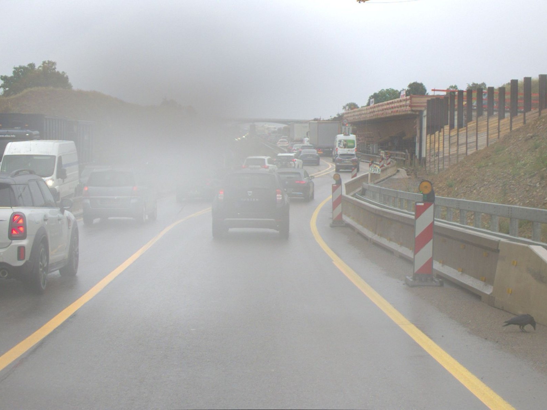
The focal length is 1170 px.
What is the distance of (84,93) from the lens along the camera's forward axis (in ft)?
46.2

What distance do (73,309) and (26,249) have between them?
3.02 feet

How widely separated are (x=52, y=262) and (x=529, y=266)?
560 centimetres

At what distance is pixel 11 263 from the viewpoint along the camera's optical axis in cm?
1390

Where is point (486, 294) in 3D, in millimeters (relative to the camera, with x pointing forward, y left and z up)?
(16472, -2990, -1248)

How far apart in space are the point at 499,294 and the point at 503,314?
1.78 feet

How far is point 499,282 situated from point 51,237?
5.62 m

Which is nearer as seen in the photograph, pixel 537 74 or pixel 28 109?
pixel 28 109

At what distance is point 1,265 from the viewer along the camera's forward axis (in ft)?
45.4

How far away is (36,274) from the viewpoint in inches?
556

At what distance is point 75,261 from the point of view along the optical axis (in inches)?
554

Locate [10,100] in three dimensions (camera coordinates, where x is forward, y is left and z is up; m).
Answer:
(13.93, 3.13, 1.24)

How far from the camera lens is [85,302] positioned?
46.5 ft

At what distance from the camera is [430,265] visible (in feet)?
54.6

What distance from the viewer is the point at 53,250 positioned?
47.1ft

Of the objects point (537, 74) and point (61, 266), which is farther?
point (537, 74)

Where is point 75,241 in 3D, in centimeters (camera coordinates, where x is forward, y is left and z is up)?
(1412, 240, -44)

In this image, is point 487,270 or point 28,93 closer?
point 28,93

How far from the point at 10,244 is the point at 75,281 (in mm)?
898

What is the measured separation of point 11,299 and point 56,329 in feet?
7.63

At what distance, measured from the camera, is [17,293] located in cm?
1401
